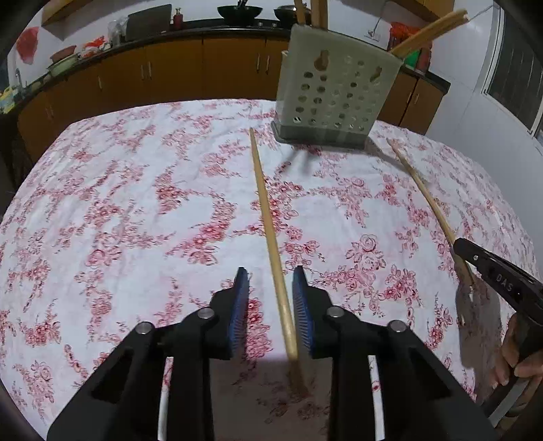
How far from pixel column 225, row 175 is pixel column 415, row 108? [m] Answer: 1.900 m or so.
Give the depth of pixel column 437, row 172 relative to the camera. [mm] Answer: That's 289 mm.
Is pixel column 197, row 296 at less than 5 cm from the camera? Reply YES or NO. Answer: NO.
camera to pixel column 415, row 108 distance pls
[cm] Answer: Estimated at 126.9 cm.
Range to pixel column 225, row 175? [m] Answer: Maybe 0.197 m.
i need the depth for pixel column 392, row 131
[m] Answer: 0.346 m, roughly.
